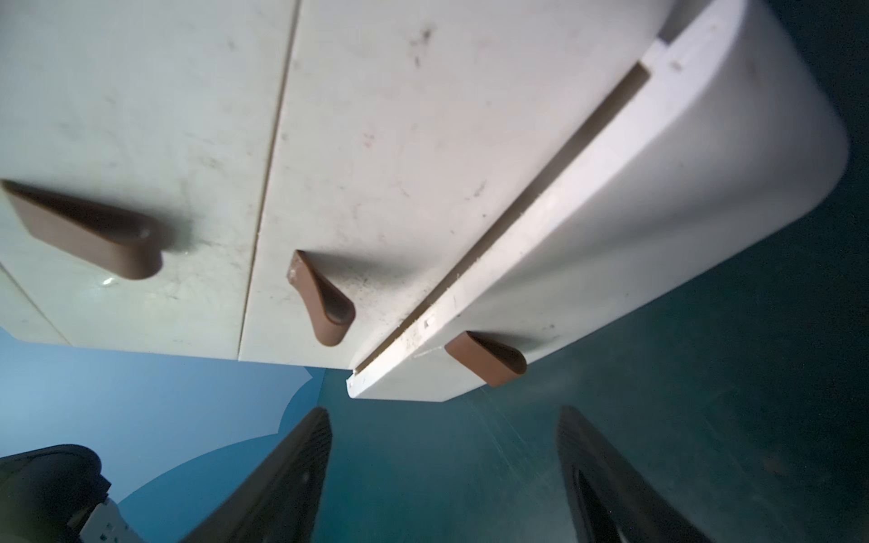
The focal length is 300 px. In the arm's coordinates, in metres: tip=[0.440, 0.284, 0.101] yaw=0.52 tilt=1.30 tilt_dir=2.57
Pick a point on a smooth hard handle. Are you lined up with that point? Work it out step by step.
Smooth hard handle: at (330, 308)
Going straight down, the gripper lands at: (605, 445)
Offset right in the image ≈ -0.014 m
Offset up in the image ≈ 0.037 m
Image right, in the arm's axes = (cos(yaw), sin(yaw)) = (cos(0.52), sin(0.52)) = (0.868, 0.497)
Image up, in the arm's axes = (-sin(yaw), cos(yaw)) = (-0.497, 0.868)
Move = offset right · image right + offset up · image up = -0.014 · (0.868, 0.497) + 0.037 · (-0.497, 0.868) = (-0.031, 0.025) m
Target = tip + move = (0.440, 0.284) + (-0.031, 0.025) = (0.409, 0.309) m
Distance to move = √((-0.031)² + 0.025²) = 0.040 m
Lined up (within 0.02 m)? 0.040 ≥ 0.02, so no
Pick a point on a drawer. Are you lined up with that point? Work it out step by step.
Drawer: at (436, 97)
Going straight down, the gripper lands at: (605, 445)
Offset right in the image ≈ 0.057 m (measured parallel to the ground, though from here the point appears left of the landing spot)
Offset up in the image ≈ 0.059 m
Image right, in the arm's axes = (cos(yaw), sin(yaw)) = (cos(0.52), sin(0.52)) = (0.868, 0.497)
Image up, in the arm's axes = (-sin(yaw), cos(yaw)) = (-0.497, 0.868)
Move = offset right · image right + offset up · image up = 0.057 · (0.868, 0.497) + 0.059 · (-0.497, 0.868) = (0.020, 0.080) m
Target = tip + move = (0.440, 0.284) + (0.020, 0.080) = (0.460, 0.364) m
Distance to move = √(0.020² + 0.080²) = 0.082 m
Lined up (within 0.02 m)? 0.082 ≥ 0.02, so no
